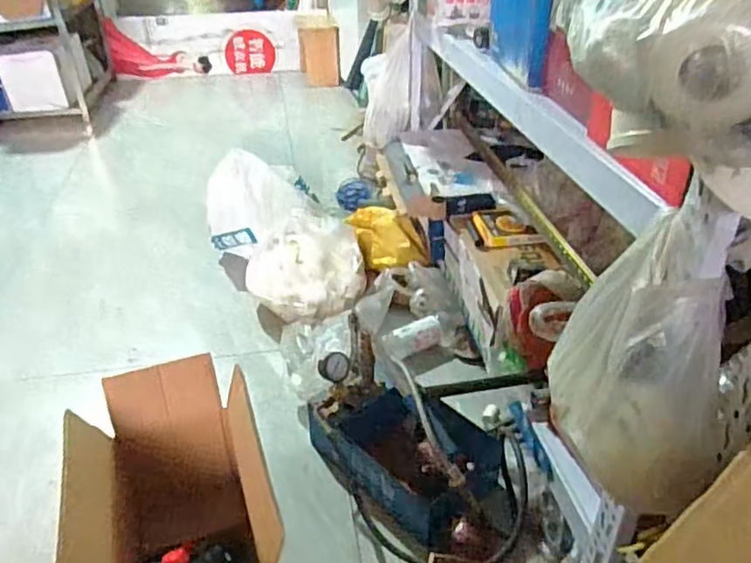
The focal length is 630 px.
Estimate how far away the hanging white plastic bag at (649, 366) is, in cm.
62.7
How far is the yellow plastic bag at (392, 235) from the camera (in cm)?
153.2
